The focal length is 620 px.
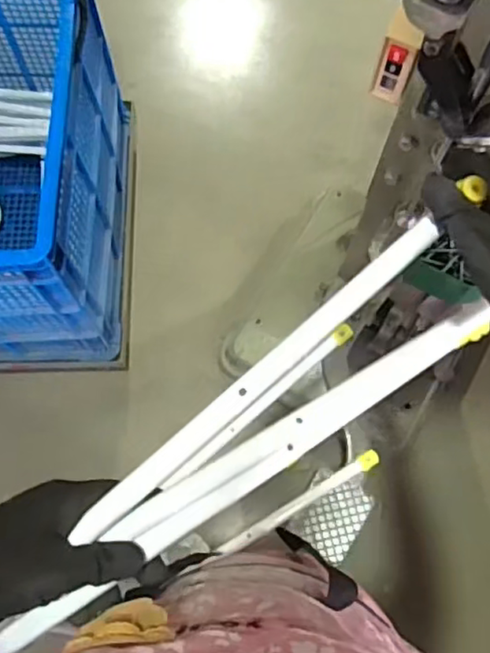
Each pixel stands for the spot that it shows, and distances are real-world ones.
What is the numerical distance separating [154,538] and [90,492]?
53 mm

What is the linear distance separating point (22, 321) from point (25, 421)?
0.359 metres

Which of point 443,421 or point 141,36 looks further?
point 141,36

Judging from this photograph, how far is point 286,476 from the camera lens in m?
1.380

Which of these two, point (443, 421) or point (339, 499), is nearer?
point (339, 499)

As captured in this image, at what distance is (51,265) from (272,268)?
0.792m

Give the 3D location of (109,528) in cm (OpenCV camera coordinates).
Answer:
(-8.0, 12.0, 36.6)

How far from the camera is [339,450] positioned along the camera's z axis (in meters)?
1.366

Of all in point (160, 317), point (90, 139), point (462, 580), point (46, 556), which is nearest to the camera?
point (46, 556)

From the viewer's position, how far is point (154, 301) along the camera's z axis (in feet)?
5.550

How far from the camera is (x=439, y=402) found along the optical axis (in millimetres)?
1401

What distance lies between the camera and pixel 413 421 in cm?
140.0

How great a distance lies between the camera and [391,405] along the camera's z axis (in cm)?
136.0

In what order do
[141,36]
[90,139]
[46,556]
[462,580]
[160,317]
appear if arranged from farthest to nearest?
1. [141,36]
2. [160,317]
3. [462,580]
4. [90,139]
5. [46,556]

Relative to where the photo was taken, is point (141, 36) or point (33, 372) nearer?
point (33, 372)

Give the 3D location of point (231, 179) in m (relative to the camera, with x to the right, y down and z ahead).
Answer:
(-0.038, -0.407, 1.692)

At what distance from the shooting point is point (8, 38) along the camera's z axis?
1.340 metres

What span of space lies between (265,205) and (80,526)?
1.352m

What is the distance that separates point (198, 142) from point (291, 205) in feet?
1.226

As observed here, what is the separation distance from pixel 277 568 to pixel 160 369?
1162 millimetres

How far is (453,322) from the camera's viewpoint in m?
0.461

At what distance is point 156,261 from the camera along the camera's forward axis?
1698 mm

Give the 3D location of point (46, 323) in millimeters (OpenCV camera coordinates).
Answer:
(-380, -6, 1170)
